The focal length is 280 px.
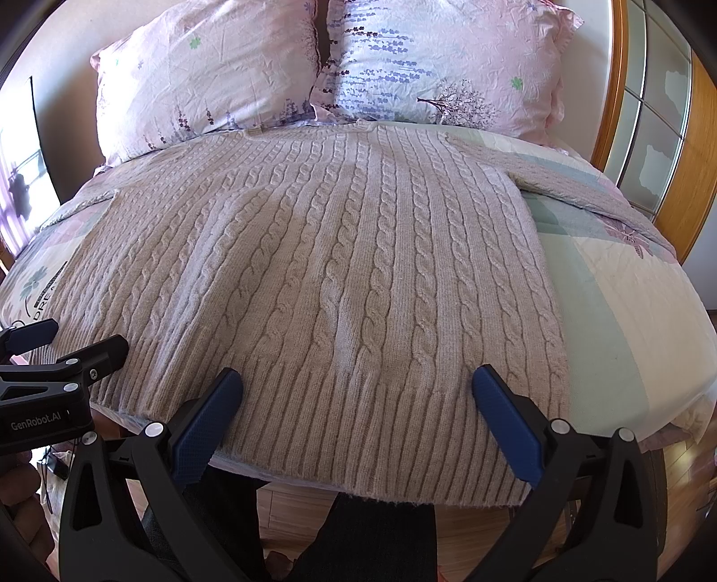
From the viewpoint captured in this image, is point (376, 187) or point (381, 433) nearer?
point (381, 433)

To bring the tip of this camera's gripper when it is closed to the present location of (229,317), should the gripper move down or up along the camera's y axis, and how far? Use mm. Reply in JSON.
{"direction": "up", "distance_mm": 24}

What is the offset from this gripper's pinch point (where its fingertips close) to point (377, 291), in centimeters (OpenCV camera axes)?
(0.8, -3.7, 1.7)

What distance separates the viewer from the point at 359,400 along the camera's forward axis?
0.106 m

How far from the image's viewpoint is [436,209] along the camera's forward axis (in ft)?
0.671

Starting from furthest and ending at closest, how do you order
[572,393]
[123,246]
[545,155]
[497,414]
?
[545,155] > [123,246] > [572,393] > [497,414]

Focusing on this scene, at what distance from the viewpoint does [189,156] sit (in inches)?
13.02

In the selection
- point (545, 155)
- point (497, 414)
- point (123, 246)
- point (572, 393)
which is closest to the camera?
point (497, 414)

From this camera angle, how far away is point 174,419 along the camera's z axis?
6.8 centimetres

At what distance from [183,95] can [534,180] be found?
0.573 metres

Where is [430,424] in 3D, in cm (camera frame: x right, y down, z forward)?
(2.8, 5.3, 9.9)

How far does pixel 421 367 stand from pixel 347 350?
0.033m

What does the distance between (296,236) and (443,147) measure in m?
0.253

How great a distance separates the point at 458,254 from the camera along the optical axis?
168mm

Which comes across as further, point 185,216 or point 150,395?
point 185,216

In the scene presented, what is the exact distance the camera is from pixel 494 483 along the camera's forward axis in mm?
82

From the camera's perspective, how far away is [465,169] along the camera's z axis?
0.863 feet

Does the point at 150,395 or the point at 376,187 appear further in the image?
the point at 376,187

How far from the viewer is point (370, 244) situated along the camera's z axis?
0.173m

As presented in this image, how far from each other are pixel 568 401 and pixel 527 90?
48.1 centimetres

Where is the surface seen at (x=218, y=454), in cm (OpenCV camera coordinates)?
(-5.8, 6.6, 8.8)

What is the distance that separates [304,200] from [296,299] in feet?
0.336

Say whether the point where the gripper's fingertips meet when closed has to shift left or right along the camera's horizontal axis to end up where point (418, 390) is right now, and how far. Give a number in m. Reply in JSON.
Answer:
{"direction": "right", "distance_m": 0.023}

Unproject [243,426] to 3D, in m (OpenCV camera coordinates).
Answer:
(-0.047, 0.054, 0.096)

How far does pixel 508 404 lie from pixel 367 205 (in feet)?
0.561

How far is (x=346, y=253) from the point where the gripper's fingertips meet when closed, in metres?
0.071

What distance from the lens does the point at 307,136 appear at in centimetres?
35.3
